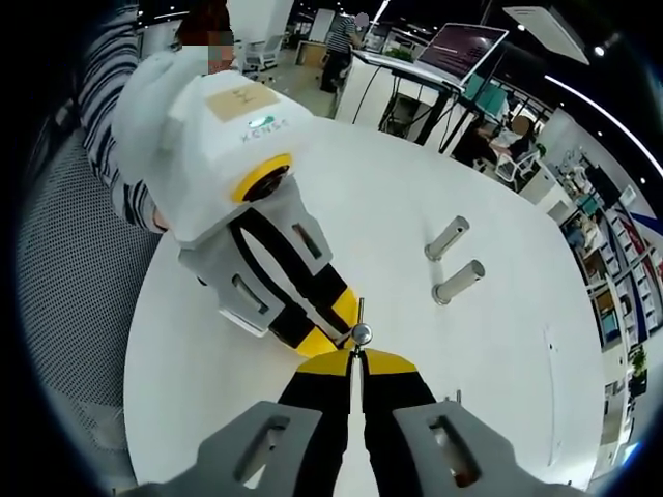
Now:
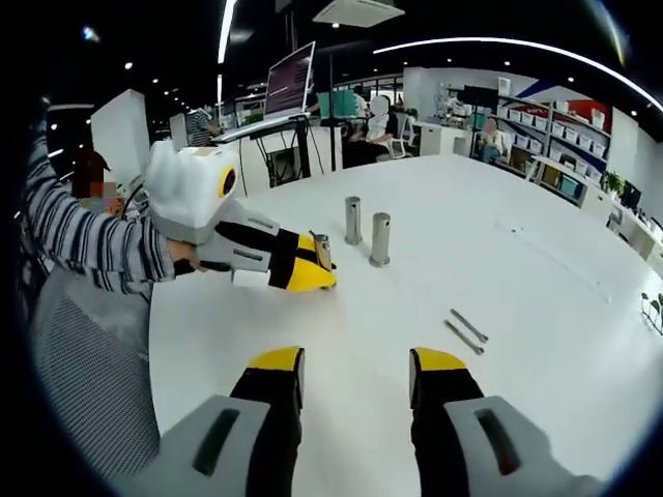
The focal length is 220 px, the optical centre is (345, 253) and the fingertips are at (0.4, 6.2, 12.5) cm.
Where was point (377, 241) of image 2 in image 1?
[455, 281]
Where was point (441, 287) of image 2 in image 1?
[467, 363]
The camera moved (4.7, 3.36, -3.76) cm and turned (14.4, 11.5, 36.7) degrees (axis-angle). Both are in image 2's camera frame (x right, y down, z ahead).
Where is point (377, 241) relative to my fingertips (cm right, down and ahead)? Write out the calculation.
In image 1: (455, 281)
Lens distortion: too large to triangulate
Depth by eye: about 25.1 cm
Right of the camera: about 3.8 cm
Down from the camera: about -1.4 cm
Offset = (right, down, depth) - fingertips = (3.8, -1.4, 25.1) - (0.4, 6.2, 12.5) = (3.4, -7.6, 12.6) cm
Would the fingertips close on that exact spot? no
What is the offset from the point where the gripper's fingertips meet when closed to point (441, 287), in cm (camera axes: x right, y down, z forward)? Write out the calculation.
In image 1: (467, 363)
Lens distortion: significant, but it mostly cancels in the depth
With the camera's turn undone = (467, 363) rotated by (-14.4, -11.5, -36.7) degrees = (483, 333)
Parallax in y = 333 - 287 = 46 px
Pixels from centre = 333 - 253 = 80 px
Depth = (focal length * move down - pixels from centre * move ahead) / parallax = (220 * 3.36 - 80 * (-3.76)) / 46 = (739.2 - (-300.8)) / 46 = 1040 / 46 = 22.6 cm
Right of the camera: about 10.7 cm
Down from the camera: about 3.8 cm
Offset = (right, down, depth) - fingertips = (10.7, 3.8, 22.6) - (0.4, 6.2, 12.5) = (10.3, -2.4, 10.1) cm
Would the fingertips close on that exact spot? no
